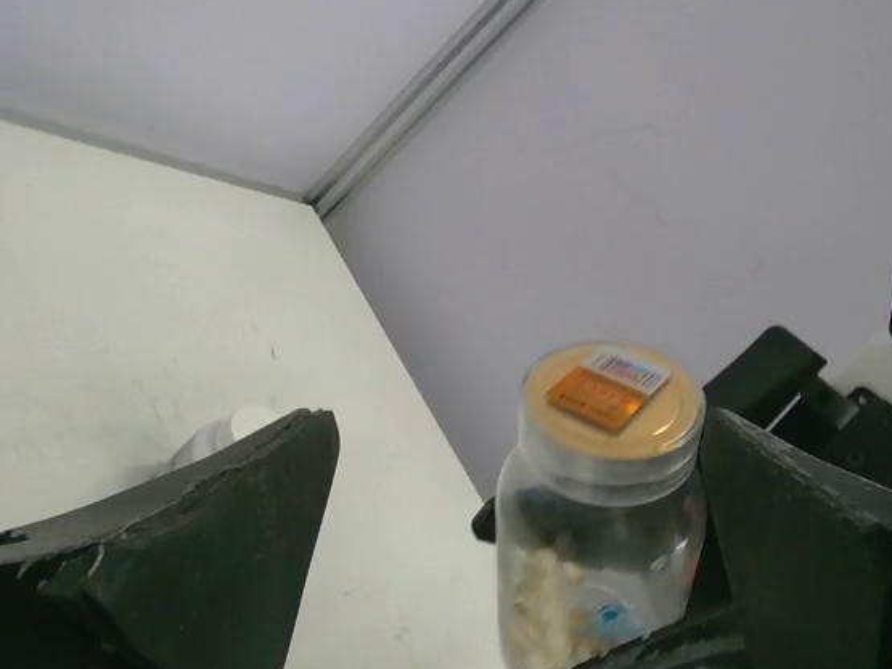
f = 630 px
### Can I get the width of the bottle near column 601, row 508 (millimeters)? Reply in plain English.
That'd be about 47 mm.

